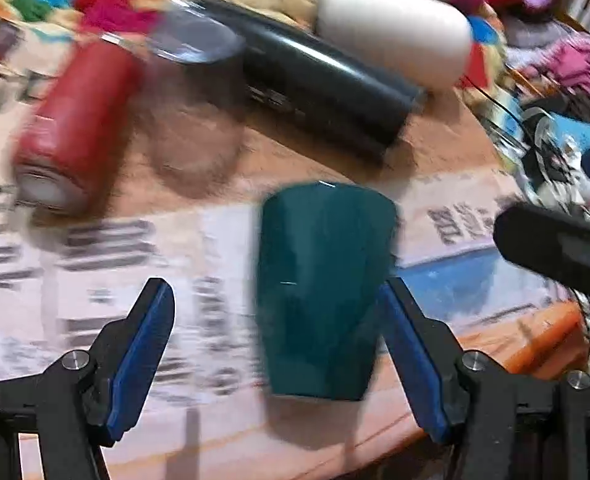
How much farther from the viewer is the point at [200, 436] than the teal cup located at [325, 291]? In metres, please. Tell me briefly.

By about 0.023 meters.

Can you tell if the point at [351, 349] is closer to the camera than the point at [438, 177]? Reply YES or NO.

YES

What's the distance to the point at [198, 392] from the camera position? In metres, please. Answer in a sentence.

The depth is 0.172 meters.

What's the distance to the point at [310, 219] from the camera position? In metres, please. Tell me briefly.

0.144 meters from the camera.

